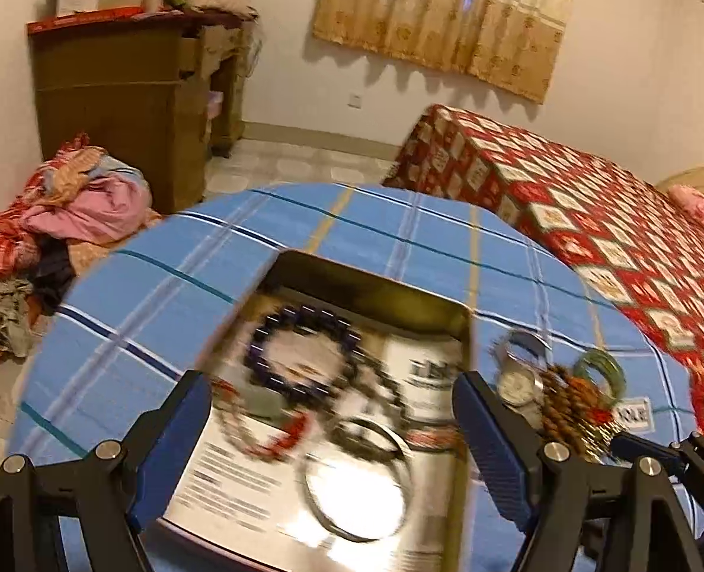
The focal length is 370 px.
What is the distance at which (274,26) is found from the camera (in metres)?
1.64

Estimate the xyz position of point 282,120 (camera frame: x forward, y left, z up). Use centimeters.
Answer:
(204.3, 41.7, 101.5)

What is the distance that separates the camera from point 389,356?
259 mm

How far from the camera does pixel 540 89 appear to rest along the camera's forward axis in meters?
1.85

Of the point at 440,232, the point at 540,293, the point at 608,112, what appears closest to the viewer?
the point at 540,293

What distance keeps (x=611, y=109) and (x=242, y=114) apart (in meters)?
2.55

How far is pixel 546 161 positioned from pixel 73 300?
1157mm

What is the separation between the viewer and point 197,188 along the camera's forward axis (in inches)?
51.79

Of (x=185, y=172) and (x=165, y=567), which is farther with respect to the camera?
(x=185, y=172)

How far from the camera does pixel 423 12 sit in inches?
61.98

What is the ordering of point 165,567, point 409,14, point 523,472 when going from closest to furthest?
point 523,472
point 165,567
point 409,14

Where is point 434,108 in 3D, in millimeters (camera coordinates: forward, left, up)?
(1221, -313, 657)

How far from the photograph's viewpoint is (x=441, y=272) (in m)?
0.35

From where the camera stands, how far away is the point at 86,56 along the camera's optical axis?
0.71 meters

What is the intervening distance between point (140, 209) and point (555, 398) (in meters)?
1.09

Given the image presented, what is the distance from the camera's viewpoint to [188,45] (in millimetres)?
791

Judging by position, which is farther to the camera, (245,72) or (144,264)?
(245,72)

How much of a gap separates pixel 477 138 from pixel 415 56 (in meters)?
1.21

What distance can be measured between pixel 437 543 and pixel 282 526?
0.08 m

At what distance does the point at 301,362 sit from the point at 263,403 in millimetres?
42

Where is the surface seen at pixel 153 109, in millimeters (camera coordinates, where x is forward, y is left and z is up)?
(881, 586, 526)

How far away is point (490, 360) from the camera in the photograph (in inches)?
10.99

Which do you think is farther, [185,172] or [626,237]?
[185,172]
